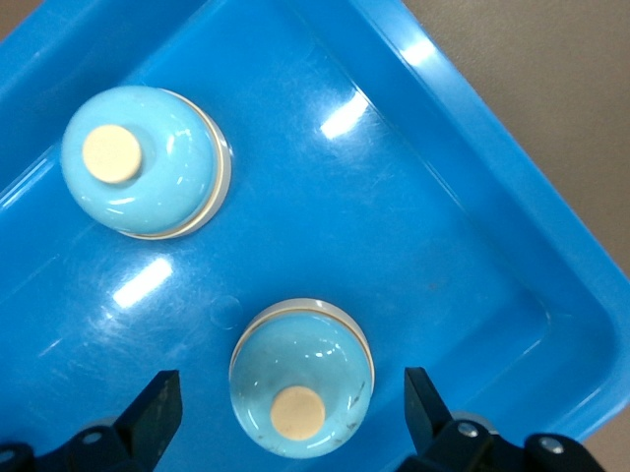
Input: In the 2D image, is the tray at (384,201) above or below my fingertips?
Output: above
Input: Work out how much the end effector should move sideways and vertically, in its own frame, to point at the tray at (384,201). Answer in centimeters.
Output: right by 4.2 cm, then up by 7.5 cm
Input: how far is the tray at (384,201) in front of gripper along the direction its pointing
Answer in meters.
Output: roughly 0.019 m
